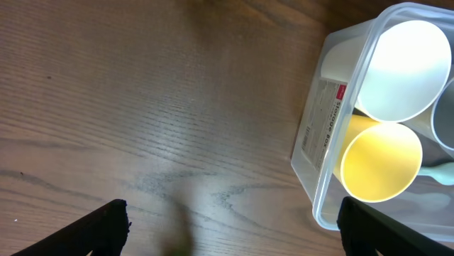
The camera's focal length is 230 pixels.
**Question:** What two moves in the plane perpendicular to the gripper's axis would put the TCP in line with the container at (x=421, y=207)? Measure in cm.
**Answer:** The gripper should go 28.3 cm right and 17.8 cm down.

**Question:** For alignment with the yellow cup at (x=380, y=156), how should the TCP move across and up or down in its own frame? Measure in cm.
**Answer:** It's 15.4 cm right and 5.5 cm down.

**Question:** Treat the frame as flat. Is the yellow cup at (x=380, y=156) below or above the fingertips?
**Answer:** The yellow cup at (x=380, y=156) appears above the fingertips in the frame.

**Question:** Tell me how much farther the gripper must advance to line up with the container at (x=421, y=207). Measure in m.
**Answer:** Looks like 0.179 m.

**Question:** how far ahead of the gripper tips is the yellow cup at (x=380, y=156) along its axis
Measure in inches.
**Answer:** The yellow cup at (x=380, y=156): 4.9 in.

